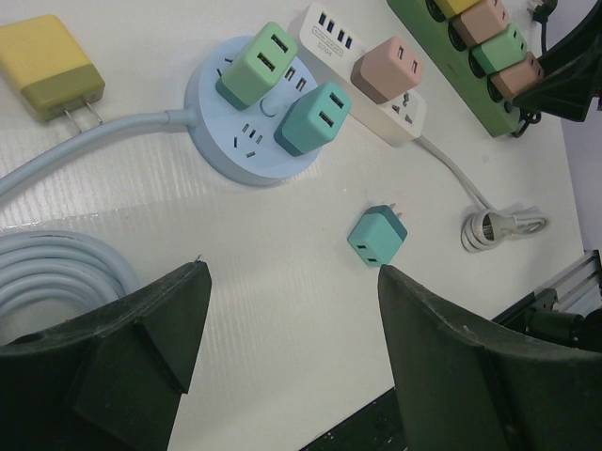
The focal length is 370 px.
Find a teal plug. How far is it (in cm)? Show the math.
Location: (312, 121)
Edges: (286, 149), (344, 91)
Size in the image = √((344 - 286)² + (149 - 91)²) = 82 px
Actual size ≈ 5.7 cm
Depth = focal length · actual size / size in the image = 370 · 5.7 / 82 = 25.7 cm
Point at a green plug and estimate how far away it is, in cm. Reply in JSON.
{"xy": [260, 65], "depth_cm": 21.7}
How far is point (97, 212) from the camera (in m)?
0.227
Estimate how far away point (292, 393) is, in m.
0.297
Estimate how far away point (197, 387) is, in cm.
25.4
